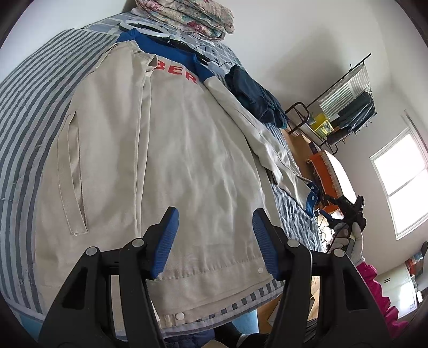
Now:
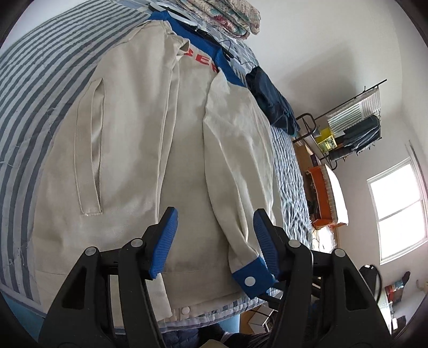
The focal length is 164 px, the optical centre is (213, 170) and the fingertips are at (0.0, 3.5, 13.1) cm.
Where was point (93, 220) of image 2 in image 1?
[81, 239]
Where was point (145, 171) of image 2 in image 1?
[123, 190]
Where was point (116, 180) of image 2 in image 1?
[98, 201]
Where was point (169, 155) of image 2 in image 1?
[147, 171]
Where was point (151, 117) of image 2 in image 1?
[124, 138]
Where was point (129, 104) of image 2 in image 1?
[102, 130]
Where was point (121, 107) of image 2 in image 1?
[94, 134]
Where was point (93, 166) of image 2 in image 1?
[76, 192]
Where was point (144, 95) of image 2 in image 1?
[116, 118]
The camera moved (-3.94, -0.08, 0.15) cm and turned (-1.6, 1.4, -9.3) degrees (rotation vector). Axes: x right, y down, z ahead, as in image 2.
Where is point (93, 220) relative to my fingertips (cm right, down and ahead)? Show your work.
Same point in image 1: (81, 239)
Lens distortion: too large to triangulate
Estimated depth ~ 11.2 cm
Right of the camera ~ -10.7 cm
Down from the camera ~ 4.5 cm
Offset = (right, down, depth) - fingertips = (-10.7, 4.5, 11.2) - (0.0, 3.5, 13.1) = (-10.7, 1.0, -1.9) cm
Between the fingers? no
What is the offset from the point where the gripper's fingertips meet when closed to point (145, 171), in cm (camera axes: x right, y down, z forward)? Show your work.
Same point in image 1: (123, 190)
Lens distortion: too large to triangulate
Estimated depth ~ 17.3 cm
Right of the camera ~ -7.6 cm
Down from the camera ~ 0.2 cm
Offset = (right, down, depth) - fingertips = (-7.6, 0.2, 17.3) - (0.0, 3.5, 13.1) = (-7.6, -3.3, 4.2) cm
Between the fingers? no
